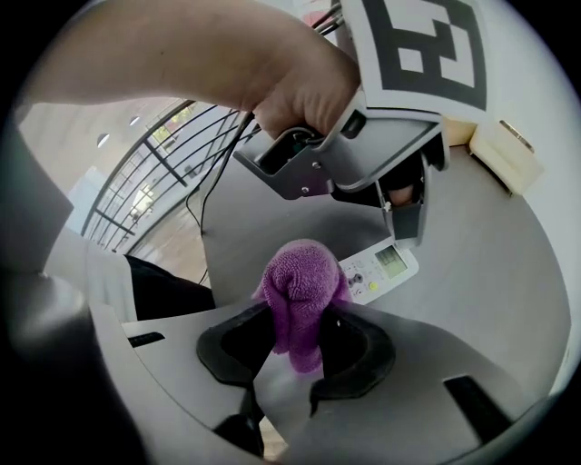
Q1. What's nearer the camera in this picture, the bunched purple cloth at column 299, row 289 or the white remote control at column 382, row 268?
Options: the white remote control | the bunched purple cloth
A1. the bunched purple cloth

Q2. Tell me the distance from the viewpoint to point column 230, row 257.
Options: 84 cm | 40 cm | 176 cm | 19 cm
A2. 19 cm

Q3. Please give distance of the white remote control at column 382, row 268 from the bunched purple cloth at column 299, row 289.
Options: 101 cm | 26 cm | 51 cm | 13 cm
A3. 13 cm

